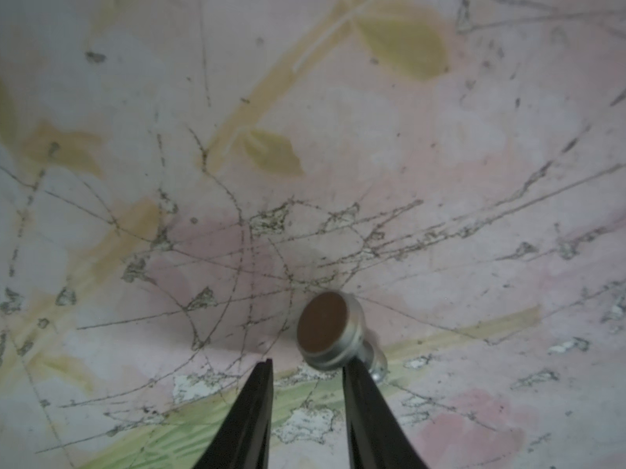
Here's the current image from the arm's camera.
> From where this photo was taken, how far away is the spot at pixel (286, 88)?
3.1 inches
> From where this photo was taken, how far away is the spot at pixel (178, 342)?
4.1 inches
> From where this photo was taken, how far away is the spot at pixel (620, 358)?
4.7 inches
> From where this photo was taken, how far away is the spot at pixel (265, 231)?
3.6 inches
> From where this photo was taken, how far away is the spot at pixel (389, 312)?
4.1 inches
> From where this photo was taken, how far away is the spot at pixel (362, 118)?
3.2 inches
